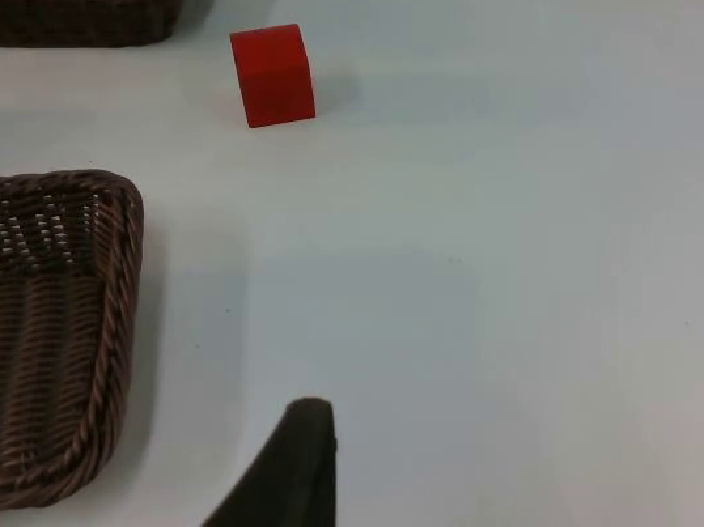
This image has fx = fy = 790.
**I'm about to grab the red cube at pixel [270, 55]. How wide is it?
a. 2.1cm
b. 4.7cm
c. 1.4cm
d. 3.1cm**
b.

